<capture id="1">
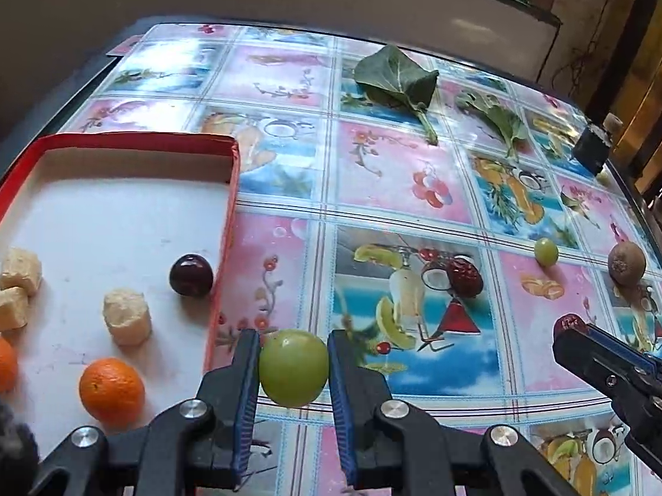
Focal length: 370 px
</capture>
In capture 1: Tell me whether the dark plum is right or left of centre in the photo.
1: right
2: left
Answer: 2
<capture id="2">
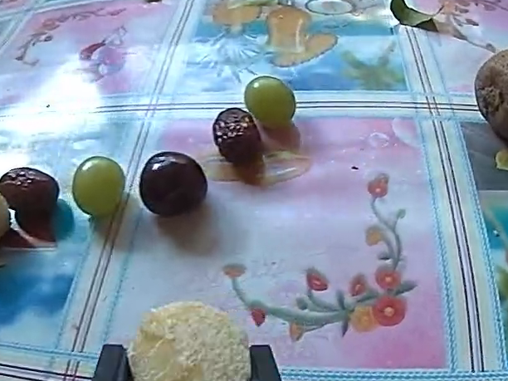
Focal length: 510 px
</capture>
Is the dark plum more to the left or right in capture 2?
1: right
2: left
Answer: 2
